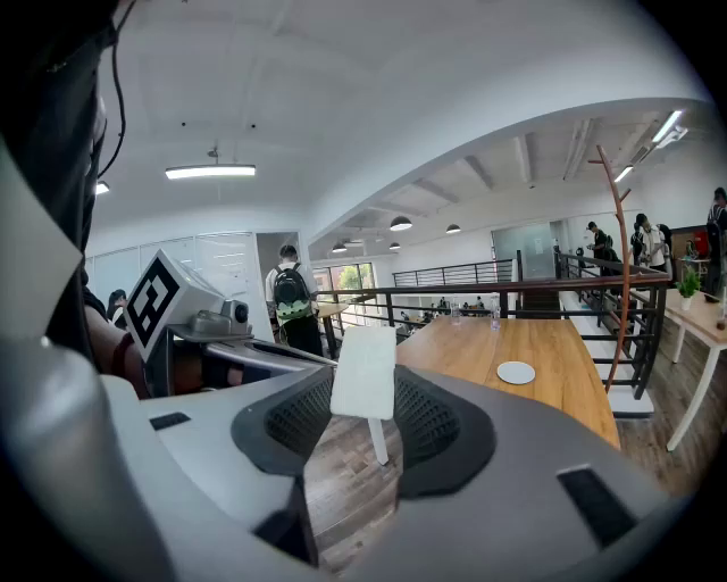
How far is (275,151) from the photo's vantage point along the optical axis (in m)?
2.20

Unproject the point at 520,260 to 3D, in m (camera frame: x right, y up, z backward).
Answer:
(4.766, 0.787, -4.157)

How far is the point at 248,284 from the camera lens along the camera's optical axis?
274.2cm

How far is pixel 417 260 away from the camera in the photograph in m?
7.07

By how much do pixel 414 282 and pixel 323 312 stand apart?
5679 mm

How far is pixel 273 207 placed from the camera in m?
2.92

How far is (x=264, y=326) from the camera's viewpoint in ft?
9.66

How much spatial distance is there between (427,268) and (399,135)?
19.133 feet

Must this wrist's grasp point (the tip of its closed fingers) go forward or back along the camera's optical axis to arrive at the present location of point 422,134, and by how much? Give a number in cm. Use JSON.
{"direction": "forward", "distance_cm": 112.8}

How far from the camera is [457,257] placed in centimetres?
582.0

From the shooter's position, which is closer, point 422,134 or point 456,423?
point 456,423

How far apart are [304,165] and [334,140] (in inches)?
31.32

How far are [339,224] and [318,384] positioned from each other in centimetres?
289.2

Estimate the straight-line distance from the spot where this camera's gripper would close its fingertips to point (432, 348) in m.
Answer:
0.92

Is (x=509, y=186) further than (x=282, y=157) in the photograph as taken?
Yes

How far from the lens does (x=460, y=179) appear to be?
154.74 inches

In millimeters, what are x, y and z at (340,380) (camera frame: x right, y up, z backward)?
(-15, -57, -97)

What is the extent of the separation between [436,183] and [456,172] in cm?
62.2

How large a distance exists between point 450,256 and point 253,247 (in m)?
6.16

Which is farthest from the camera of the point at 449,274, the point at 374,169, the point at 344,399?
the point at 449,274

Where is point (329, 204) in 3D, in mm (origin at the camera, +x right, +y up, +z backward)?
(-576, 1363, -2643)

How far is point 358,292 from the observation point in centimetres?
248.6

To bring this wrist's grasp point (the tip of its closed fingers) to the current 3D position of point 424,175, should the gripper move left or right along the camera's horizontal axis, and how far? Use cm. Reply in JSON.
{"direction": "right", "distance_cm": 59.6}

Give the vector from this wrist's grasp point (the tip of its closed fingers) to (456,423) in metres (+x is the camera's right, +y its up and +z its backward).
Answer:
(0.042, 0.000, 0.055)

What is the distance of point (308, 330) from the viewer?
184.6 cm

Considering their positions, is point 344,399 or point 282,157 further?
point 282,157

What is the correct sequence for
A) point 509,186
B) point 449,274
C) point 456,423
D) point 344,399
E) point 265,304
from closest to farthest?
point 456,423, point 344,399, point 265,304, point 509,186, point 449,274
